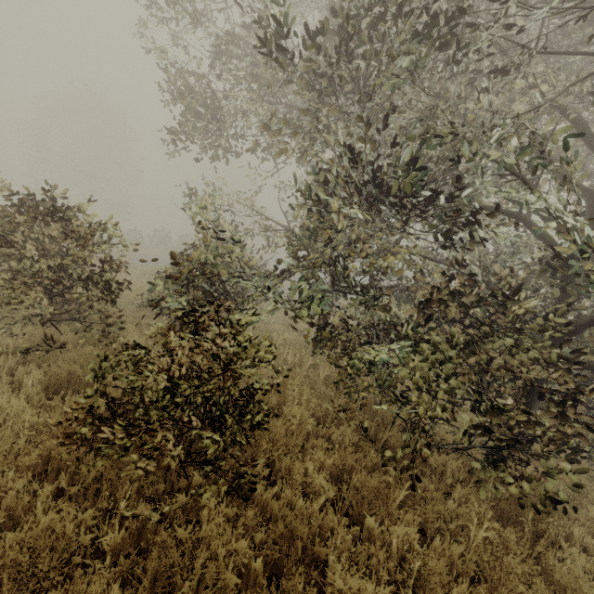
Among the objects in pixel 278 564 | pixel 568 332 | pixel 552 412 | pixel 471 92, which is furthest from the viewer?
pixel 471 92

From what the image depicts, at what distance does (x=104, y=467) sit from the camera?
317 centimetres

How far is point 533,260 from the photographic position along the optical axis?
18.6ft

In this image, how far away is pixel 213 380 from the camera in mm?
2684

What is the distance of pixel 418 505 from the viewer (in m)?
4.18

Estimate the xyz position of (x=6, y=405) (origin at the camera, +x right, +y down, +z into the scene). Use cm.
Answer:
(-338, 126, 345)

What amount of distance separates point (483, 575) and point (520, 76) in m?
6.87

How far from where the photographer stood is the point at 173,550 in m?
2.55

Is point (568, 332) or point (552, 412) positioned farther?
point (568, 332)

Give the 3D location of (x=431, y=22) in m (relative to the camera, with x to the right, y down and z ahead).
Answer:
(1.46, -2.98, 3.23)

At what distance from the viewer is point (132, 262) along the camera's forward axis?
19000mm

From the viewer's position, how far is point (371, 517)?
3795 millimetres

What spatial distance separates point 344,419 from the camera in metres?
5.21

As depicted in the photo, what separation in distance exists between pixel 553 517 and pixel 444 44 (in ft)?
22.5

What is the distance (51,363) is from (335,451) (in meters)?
4.77

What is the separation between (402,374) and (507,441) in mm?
1462

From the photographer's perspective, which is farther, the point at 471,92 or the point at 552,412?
the point at 471,92

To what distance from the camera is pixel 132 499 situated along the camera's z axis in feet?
9.59

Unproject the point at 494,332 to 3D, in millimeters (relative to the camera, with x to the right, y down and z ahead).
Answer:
(2833, 513, 4266)

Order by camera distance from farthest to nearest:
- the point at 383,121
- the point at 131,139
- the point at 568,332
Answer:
the point at 131,139 > the point at 568,332 > the point at 383,121

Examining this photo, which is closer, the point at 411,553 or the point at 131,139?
the point at 411,553
